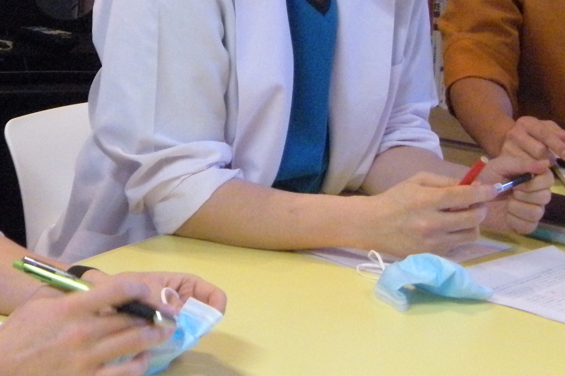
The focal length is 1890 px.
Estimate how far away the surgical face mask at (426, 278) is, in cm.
188.7
